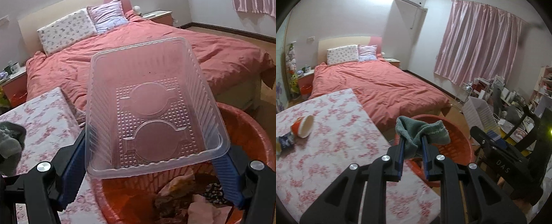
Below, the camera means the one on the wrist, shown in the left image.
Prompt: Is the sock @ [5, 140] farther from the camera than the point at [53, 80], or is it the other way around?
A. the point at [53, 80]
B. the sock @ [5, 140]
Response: A

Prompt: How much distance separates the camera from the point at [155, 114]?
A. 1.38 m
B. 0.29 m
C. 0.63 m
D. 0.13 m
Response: D

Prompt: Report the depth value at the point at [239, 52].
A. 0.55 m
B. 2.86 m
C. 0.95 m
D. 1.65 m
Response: C

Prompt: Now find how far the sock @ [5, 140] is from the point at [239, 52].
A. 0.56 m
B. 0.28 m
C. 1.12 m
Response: C

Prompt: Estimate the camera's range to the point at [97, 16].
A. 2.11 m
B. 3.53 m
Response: A

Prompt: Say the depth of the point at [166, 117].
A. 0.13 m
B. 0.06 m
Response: A

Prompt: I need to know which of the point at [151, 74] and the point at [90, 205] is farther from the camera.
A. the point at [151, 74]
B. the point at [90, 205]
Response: B

